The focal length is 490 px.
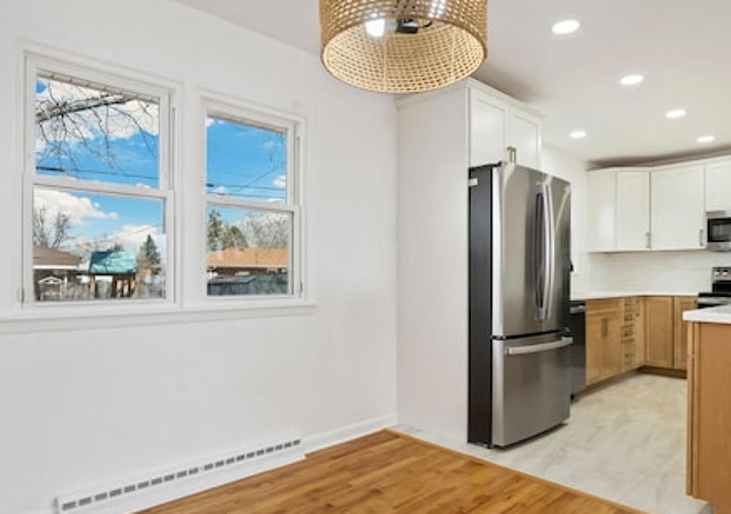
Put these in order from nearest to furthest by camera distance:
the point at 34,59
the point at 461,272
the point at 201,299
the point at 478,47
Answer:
the point at 478,47 → the point at 34,59 → the point at 201,299 → the point at 461,272

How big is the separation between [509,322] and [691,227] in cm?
346

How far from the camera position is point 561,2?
258cm

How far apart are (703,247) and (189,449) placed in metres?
5.33

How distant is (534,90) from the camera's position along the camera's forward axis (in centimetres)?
377

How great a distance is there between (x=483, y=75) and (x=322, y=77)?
44.4 inches

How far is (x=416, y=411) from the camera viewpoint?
3519mm

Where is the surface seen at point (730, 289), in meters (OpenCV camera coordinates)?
(3.90, 0.35, 5.07)

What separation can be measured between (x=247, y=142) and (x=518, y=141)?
6.41ft

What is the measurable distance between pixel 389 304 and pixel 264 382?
3.73 feet

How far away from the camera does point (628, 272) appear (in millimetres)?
6006

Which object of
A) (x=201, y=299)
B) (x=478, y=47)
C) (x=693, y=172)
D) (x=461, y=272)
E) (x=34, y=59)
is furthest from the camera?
(x=693, y=172)

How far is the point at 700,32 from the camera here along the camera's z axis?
2828 mm

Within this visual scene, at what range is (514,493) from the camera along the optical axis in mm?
2414

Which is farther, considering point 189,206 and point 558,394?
point 558,394

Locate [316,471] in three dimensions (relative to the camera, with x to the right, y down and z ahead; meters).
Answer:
(-0.28, 1.24, 2.77)

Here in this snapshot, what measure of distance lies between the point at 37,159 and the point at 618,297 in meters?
4.78

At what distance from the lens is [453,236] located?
333 cm

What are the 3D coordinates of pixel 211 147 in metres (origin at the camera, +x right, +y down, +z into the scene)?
(-0.87, -0.61, 2.88)

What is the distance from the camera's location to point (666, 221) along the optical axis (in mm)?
5428

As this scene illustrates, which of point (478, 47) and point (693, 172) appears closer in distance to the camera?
point (478, 47)

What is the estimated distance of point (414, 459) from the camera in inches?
114

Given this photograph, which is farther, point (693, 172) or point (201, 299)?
point (693, 172)
